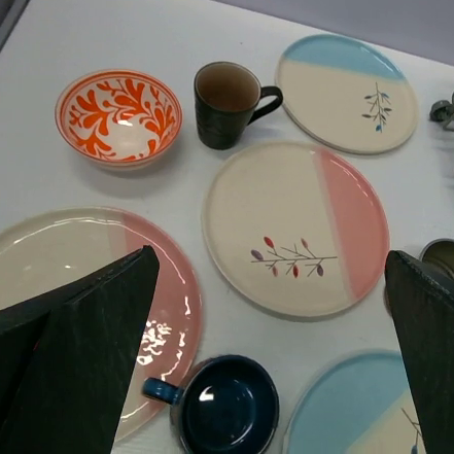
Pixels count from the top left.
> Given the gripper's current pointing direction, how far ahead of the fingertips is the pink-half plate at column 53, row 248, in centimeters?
I'd say 12.0 cm.
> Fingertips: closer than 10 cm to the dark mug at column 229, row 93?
No.
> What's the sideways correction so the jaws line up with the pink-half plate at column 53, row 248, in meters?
Should be 0.207 m left.
